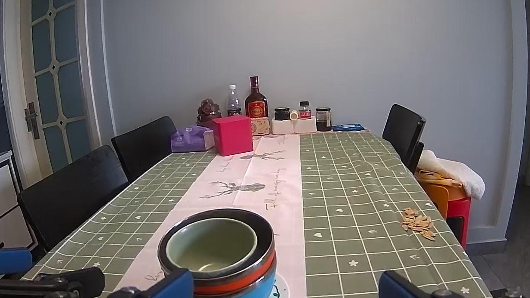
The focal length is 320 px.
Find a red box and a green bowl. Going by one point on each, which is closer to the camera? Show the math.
Red box: pixel (233, 139), depth ≈ 110.8 cm
Green bowl: pixel (211, 247), depth ≈ 37.8 cm
Compare the depths: 37.8 < 110.8
Answer: green bowl
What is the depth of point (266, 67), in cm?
137.0
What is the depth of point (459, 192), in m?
1.176
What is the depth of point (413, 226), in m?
0.577
